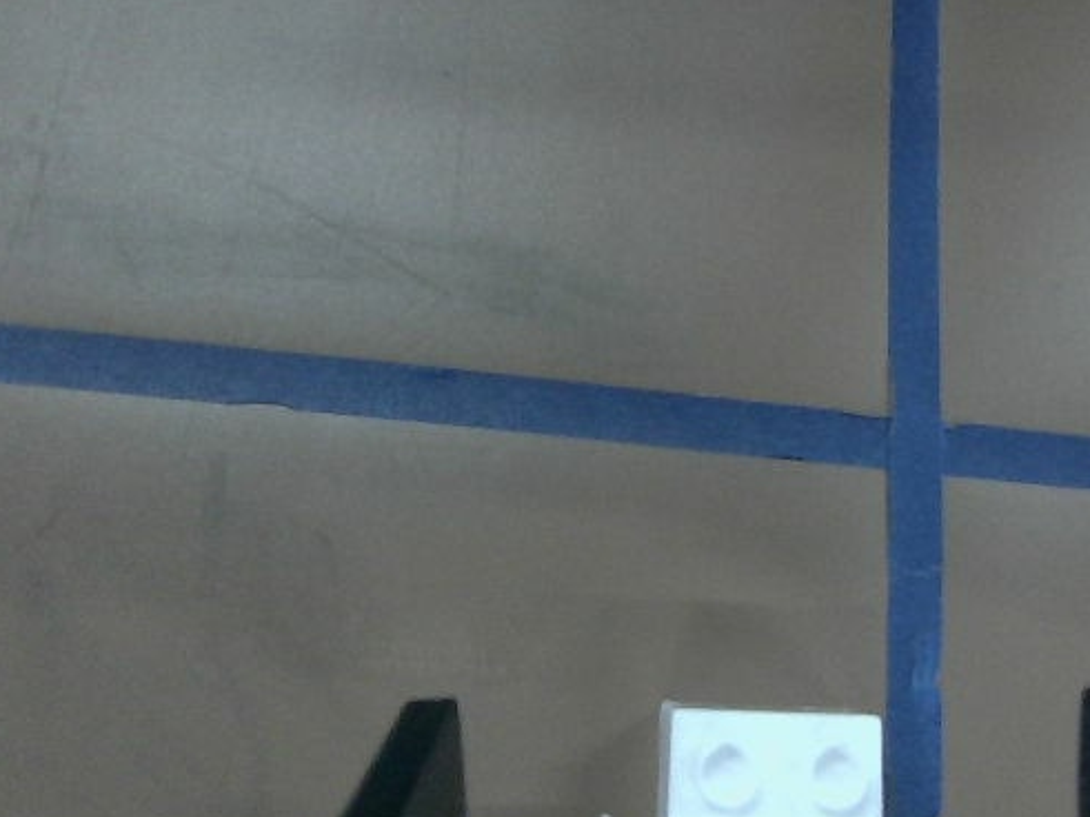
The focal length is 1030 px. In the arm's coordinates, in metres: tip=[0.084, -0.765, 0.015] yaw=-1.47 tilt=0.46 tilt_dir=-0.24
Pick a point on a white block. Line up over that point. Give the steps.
White block: pixel (769, 793)
Where the gripper would land: (764, 720)
Offset right in the picture ~ -0.001 m
Offset up in the picture ~ -0.010 m
Picture right, in the arm's axes = (cos(yaw), sin(yaw)) = (cos(-1.47), sin(-1.47)) = (0.101, -0.995)
Picture up, in the arm's axes = (-sin(yaw), cos(yaw)) = (0.995, 0.101)
Move = offset right * picture right + offset up * picture up = -0.001 * (0.101, -0.995) + (-0.010) * (0.995, 0.101) = (-0.010, 0.000) m
Target = tip + move = (0.084, -0.765) + (-0.010, 0.000) = (0.074, -0.765) m
Length of the move = sqrt((-0.010)**2 + 0.000**2) = 0.010 m
Lined up to begin with (within 0.02 m)? 0.010 < 0.02, so yes
